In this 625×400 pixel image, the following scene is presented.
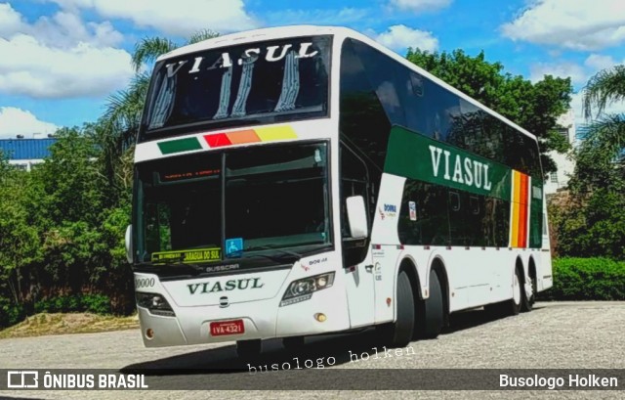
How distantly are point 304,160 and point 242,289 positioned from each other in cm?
171

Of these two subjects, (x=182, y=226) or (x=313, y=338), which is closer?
(x=182, y=226)

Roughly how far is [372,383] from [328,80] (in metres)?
3.92

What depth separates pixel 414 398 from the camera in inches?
313

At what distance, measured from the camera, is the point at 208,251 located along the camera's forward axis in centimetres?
1083

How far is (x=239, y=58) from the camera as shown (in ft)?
38.3

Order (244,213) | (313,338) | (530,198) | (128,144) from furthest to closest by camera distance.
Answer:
(128,144)
(530,198)
(313,338)
(244,213)

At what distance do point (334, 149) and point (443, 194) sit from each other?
4.55m

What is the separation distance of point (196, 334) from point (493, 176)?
30.4ft

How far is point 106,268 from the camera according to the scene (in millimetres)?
26719

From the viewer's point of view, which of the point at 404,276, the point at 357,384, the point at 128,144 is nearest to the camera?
the point at 357,384

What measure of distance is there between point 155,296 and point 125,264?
1600 centimetres

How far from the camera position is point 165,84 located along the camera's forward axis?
470 inches

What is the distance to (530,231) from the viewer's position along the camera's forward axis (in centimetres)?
2116

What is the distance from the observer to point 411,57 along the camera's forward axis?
1640 inches

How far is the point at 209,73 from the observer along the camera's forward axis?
462 inches

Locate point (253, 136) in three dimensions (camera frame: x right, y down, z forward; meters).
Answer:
(-0.72, -0.77, 10.95)

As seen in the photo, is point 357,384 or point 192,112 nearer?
point 357,384

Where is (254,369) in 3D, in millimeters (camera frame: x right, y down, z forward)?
(-737, 2142, 11398)

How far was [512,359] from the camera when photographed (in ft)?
34.9

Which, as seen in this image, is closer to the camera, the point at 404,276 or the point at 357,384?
the point at 357,384

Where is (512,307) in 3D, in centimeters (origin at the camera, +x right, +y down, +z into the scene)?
(442, 238, 1988)

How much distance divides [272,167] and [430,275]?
4171 mm
